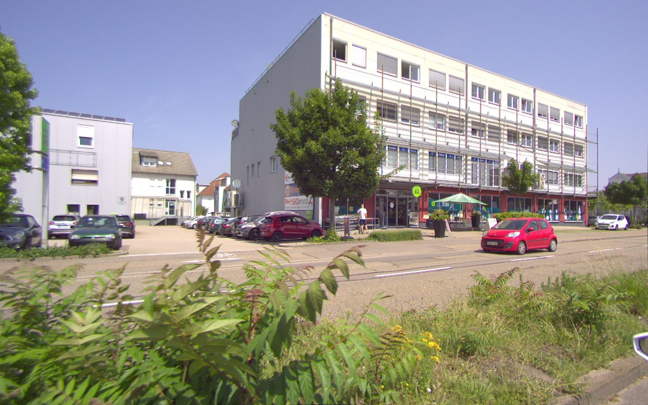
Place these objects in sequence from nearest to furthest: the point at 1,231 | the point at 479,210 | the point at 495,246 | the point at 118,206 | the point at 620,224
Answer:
the point at 1,231 < the point at 495,246 < the point at 118,206 < the point at 479,210 < the point at 620,224

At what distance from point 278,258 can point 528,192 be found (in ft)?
107

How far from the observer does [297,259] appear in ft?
36.8

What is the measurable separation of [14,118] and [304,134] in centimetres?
1004

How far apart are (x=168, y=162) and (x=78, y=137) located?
25434 mm

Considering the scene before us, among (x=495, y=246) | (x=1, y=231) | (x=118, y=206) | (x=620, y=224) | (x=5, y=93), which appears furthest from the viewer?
(x=620, y=224)

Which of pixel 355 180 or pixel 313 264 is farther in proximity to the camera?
pixel 355 180

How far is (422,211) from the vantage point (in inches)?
1062

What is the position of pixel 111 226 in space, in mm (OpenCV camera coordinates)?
(-8368, 825, 12958)

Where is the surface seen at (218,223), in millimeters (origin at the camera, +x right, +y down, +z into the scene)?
(-8155, 1374, 24995)

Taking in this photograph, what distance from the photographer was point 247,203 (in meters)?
36.0

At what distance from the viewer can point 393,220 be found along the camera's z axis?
30.8 m

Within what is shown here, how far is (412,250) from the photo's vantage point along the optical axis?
13.8 m

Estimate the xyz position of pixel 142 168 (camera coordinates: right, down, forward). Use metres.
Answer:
(-26.51, -4.96, 47.81)

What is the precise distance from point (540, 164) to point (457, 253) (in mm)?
30273

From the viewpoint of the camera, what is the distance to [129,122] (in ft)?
93.8

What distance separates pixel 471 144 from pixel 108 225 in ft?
93.1

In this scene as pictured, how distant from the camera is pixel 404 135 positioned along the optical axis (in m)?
26.1

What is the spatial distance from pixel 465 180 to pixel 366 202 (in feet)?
37.0

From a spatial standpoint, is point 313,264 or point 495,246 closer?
point 313,264

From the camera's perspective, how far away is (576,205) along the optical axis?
40049mm

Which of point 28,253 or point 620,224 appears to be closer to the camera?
point 28,253

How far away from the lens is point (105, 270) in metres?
8.79
